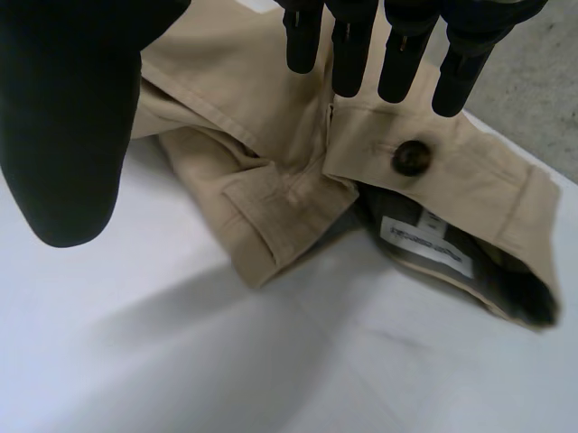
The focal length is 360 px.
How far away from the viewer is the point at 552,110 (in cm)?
53.1

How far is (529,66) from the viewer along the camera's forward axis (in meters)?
0.533

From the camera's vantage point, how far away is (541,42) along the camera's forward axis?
1.691 feet

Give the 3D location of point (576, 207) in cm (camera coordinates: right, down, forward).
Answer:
(38.8, -0.9, 47.0)

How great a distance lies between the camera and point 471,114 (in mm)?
607

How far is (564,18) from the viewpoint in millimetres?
492

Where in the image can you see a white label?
[427,243]

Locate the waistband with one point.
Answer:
(451,171)

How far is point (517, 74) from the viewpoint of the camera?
0.547m

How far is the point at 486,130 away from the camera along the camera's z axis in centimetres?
57.7

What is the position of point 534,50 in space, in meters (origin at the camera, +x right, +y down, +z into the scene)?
(0.369, -0.242, 0.524)

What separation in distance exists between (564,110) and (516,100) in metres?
0.066

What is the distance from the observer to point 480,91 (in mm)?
589
